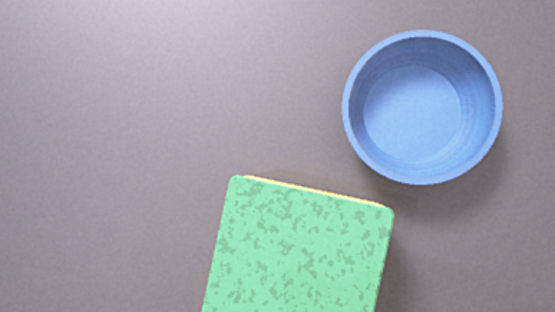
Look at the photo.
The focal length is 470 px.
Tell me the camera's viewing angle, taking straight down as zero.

about 5 deg

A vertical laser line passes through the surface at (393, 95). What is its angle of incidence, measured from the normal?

about 0 deg

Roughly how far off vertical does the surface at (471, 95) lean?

about 34 deg

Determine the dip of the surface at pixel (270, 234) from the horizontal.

about 0 deg

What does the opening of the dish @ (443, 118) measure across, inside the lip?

about 2.5 in

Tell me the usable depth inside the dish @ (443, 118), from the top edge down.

about 0.7 in

